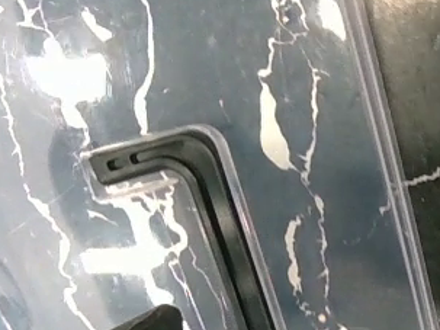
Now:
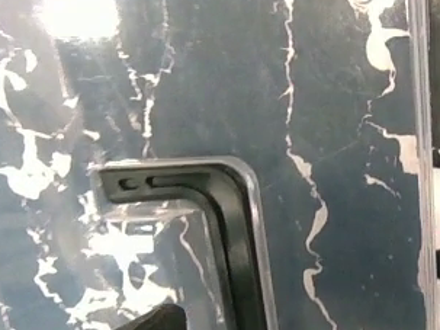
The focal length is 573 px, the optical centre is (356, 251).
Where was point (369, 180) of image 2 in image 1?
[91, 214]
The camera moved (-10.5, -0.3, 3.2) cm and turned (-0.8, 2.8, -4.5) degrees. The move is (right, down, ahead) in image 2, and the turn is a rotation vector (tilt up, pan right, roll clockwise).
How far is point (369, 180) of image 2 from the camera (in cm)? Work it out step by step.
In image 1: (91, 214)
Lens distortion: small
Without the rotation = (91, 214) rotated by (0.8, -2.8, 4.5) degrees = (60, 183)
Disparity in x = 60 - 369 = -309 px
Pixels from centre = 60 - 356 = -296 px
Depth = (focal length * move right - pixels from centre * move ahead) / disparity = (573 * (-10.5) - (-296) * 3.2) / (-309) = (-6016.5 - (-947.2)) / (-309) = -5069.3 / (-309) = 16.4 cm
